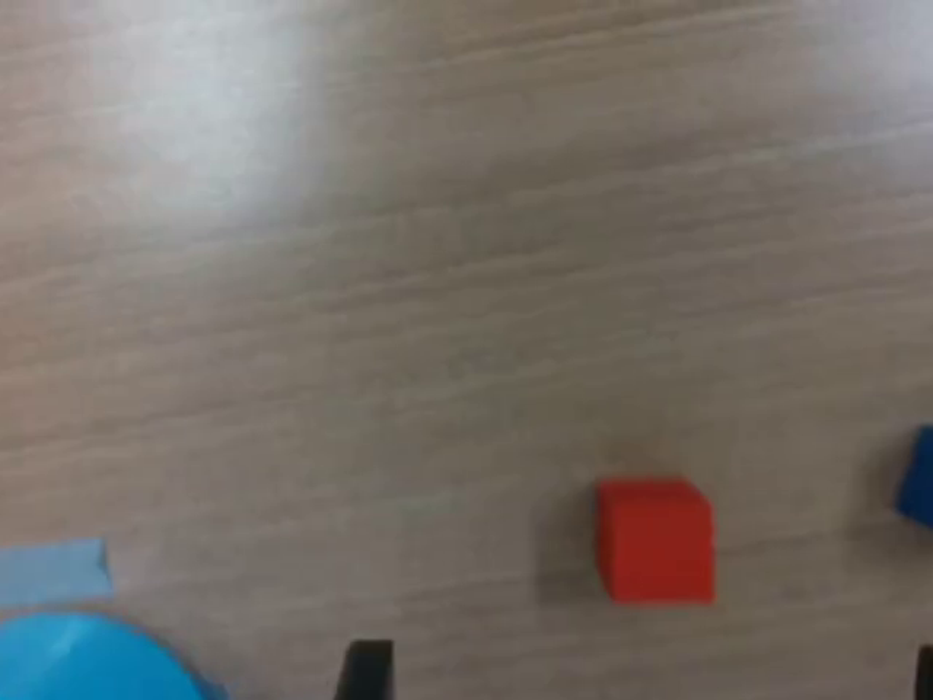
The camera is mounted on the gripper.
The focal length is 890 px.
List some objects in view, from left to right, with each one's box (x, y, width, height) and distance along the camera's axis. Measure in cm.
1. blue tape strip: [0, 540, 114, 67]; 24.6 cm
2. blue round plate: [0, 612, 211, 88]; 24.0 cm
3. red cube: [598, 478, 116, 126]; 21.9 cm
4. dark blue cube: [897, 426, 36, 102]; 24.1 cm

